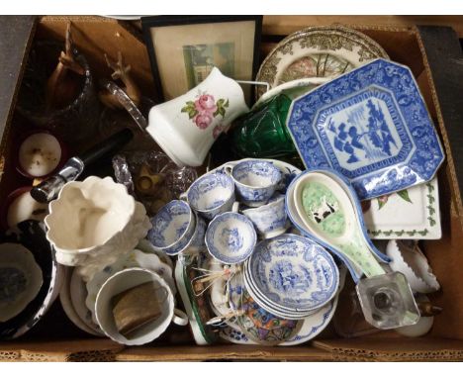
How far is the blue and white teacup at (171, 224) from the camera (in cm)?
78.3
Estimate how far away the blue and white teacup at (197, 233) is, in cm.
77.0
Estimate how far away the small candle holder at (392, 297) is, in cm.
70.1
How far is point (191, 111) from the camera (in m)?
0.821
